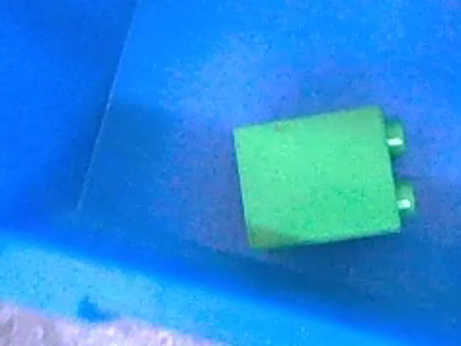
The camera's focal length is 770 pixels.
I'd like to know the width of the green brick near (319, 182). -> 1.5 in.
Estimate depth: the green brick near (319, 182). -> 7.5 in.
